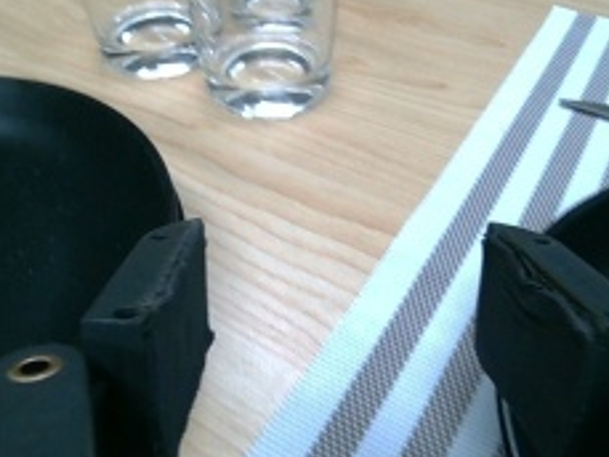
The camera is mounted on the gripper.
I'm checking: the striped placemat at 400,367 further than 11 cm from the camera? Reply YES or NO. YES
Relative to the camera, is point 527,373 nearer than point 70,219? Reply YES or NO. YES
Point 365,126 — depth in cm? Around 27.5 cm
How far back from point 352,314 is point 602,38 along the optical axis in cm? Around 13.4 cm
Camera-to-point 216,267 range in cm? Around 21.5 cm
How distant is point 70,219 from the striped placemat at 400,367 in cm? Around 12.4 cm
